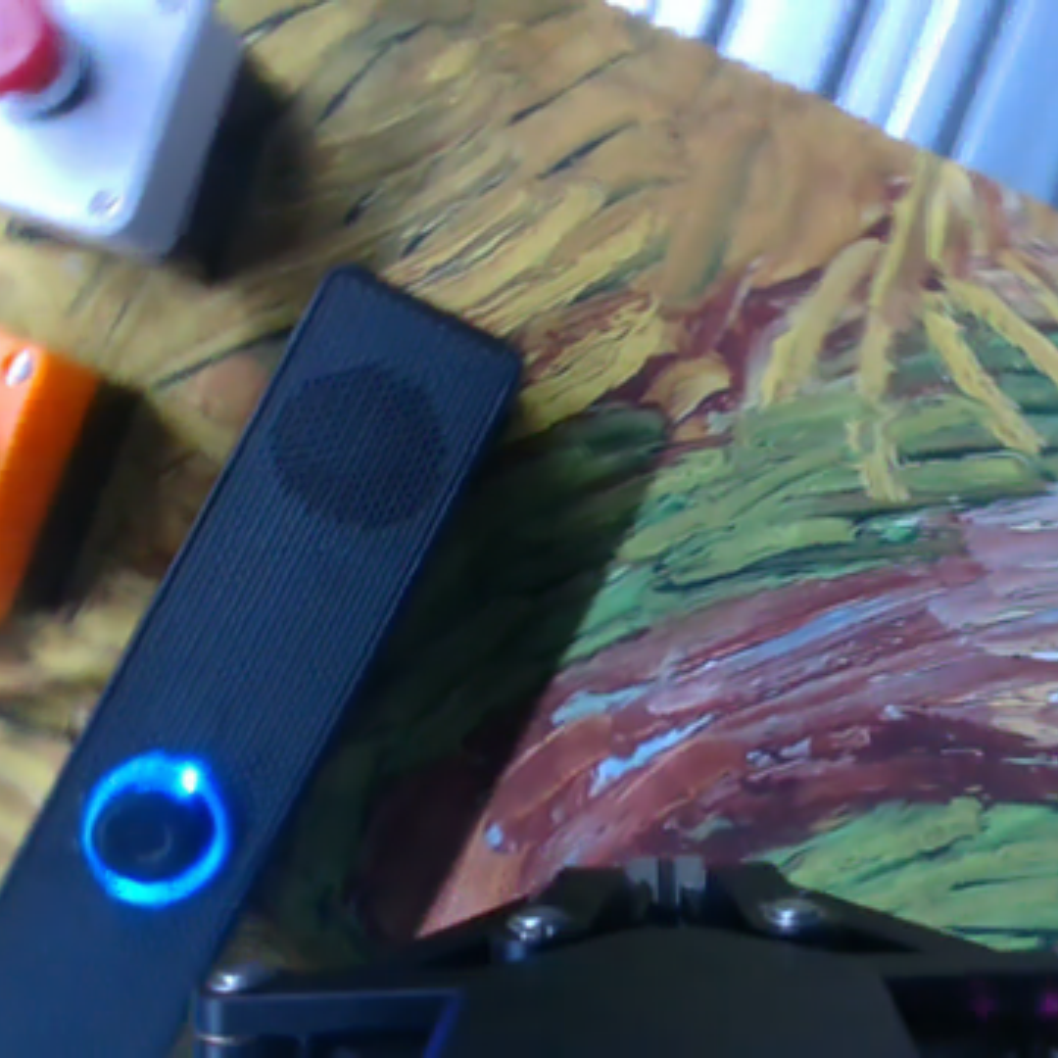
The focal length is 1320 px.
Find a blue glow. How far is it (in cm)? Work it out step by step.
Position in the image: (157, 774)
Endpoints: (121, 764), (187, 895)
Size in pixels = sqrt((187 - 121)**2 + (895 - 764)**2) = 147 px
Physical size ~ 3.8 cm
Distance = focal length * physical size / size in pixels = 1320 * 3.8 / 147 = 34.1 cm
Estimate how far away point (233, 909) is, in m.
0.35
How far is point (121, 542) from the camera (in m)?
0.40
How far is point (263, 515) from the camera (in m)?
0.35
